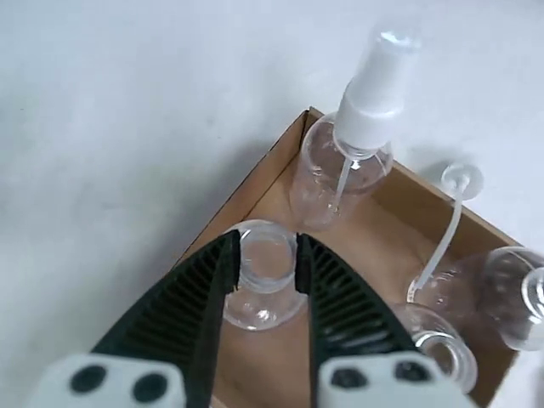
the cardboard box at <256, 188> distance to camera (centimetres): 24.4
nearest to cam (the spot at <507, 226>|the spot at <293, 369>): spot at <293, 369>
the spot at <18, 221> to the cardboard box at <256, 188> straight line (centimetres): 16.4
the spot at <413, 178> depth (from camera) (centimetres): 21.2
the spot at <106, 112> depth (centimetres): 29.2
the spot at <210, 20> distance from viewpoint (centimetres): 32.2
